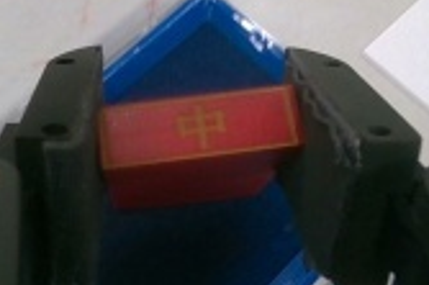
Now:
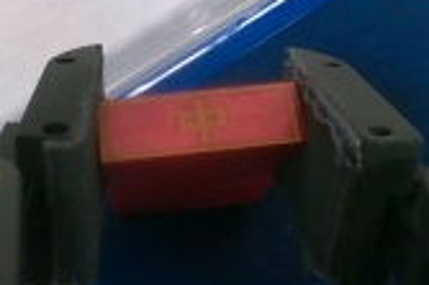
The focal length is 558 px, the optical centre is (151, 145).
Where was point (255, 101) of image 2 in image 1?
moved
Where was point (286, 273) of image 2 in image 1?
out of view
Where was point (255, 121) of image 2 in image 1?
moved
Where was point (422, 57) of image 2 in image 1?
hidden
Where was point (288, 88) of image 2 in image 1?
on the gripper
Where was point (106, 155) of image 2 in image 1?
on the gripper
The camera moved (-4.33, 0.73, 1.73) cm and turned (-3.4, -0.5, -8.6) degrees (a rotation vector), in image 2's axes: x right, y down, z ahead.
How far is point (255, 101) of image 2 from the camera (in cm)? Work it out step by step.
In image 1: it moved, so can't triangulate
Depth by eye ≈ 10.1 cm
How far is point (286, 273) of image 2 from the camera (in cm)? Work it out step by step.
In image 1: out of view, so can't triangulate
Depth by eye ≈ 12.5 cm
